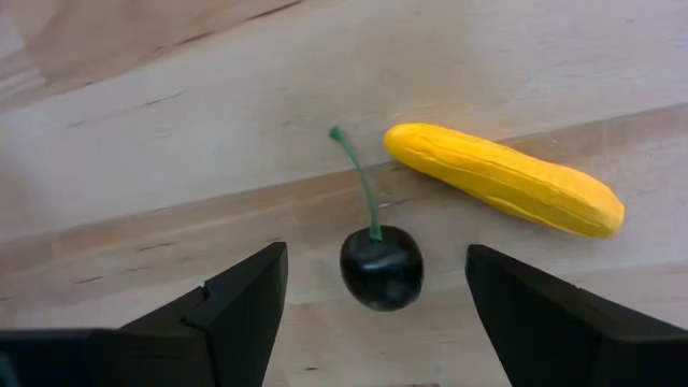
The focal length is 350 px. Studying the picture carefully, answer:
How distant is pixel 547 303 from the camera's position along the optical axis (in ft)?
0.228

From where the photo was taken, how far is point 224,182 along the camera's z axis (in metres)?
0.137

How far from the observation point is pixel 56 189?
155mm

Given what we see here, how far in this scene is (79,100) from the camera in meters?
0.143

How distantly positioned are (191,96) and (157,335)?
0.348 ft

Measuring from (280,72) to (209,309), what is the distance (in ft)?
0.276

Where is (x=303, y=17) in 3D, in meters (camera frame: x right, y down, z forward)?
(-0.014, -0.058, 0.112)

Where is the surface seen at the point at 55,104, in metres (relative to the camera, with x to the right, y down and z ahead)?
(-0.121, -0.039, 0.143)

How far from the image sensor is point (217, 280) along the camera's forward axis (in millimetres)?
78

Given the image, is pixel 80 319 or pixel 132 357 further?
pixel 80 319

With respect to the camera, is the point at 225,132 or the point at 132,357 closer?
the point at 132,357

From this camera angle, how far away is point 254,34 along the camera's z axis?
0.117 metres

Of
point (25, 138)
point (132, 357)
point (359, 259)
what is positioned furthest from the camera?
point (25, 138)

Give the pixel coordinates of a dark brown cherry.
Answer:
(383,272)

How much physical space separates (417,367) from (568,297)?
0.103 meters

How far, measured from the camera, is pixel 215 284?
0.248 feet

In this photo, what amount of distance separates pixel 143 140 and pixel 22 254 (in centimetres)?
9.0

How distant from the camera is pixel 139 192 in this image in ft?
0.509
